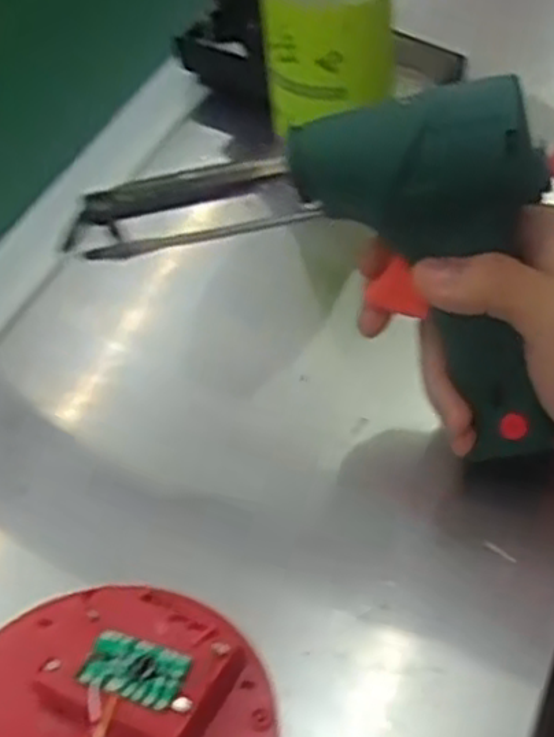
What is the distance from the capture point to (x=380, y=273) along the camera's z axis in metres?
0.367

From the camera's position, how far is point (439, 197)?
1.080ft

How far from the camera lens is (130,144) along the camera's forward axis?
26.21 inches

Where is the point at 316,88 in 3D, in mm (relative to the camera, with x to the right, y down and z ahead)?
(22, -135, 476)

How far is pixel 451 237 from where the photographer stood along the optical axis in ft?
1.114

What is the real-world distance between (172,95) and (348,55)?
0.211m

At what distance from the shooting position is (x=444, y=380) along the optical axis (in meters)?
0.367

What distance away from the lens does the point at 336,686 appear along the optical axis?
1.056 ft

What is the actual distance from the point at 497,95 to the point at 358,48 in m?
0.160

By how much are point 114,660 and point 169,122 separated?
16.94 inches

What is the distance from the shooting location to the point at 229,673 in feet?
1.034

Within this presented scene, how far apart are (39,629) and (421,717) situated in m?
0.148

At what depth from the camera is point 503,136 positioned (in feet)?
1.029

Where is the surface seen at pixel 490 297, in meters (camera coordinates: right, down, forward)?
(0.077, -0.025, 0.328)

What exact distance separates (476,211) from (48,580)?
8.57 inches

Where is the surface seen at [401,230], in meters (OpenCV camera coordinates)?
(0.047, -0.050, 0.345)

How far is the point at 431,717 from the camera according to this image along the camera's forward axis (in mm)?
314
